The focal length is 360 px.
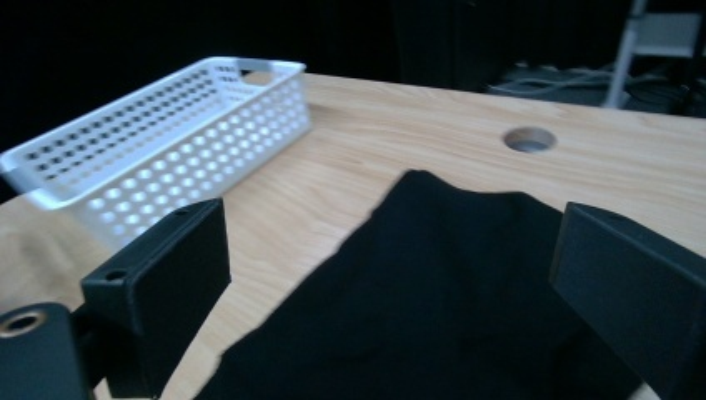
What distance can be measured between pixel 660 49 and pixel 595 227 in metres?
1.79

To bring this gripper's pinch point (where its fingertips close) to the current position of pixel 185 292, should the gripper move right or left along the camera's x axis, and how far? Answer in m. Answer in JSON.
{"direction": "left", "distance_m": 0.043}

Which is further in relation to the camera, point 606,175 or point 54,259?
point 54,259

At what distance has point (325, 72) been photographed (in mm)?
1664

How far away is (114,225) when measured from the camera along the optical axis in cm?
31.6

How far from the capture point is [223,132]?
37.4 cm

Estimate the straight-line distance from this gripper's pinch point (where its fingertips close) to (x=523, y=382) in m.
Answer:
0.11

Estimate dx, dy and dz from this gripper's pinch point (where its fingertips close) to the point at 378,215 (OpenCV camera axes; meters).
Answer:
(0.010, 0.002, 0.143)

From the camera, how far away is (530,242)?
0.21 meters

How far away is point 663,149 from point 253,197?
1.275 feet

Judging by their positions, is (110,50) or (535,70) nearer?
(110,50)

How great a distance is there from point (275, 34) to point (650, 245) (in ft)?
5.09

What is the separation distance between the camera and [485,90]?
188.0cm

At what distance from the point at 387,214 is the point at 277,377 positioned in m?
0.12

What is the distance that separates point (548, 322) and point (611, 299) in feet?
0.37

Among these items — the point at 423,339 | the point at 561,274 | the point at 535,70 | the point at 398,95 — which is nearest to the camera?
the point at 561,274

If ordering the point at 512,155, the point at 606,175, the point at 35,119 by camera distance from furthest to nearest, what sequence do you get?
the point at 35,119
the point at 512,155
the point at 606,175

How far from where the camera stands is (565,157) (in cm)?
33.6

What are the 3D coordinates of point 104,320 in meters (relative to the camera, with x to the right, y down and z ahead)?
(-0.042, 0.020, 0.061)

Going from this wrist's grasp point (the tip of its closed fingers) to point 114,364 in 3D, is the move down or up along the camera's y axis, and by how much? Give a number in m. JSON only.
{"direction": "down", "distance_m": 0.020}

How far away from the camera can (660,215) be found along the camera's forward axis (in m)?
0.26

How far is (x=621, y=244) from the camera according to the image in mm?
71

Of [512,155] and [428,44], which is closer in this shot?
[512,155]

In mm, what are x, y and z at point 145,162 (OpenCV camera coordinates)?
(-182, -34, 318)

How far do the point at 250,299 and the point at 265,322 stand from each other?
6.4 centimetres

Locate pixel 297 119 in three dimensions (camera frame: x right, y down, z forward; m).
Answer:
(-0.068, -0.102, 0.450)

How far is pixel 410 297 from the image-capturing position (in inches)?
7.96
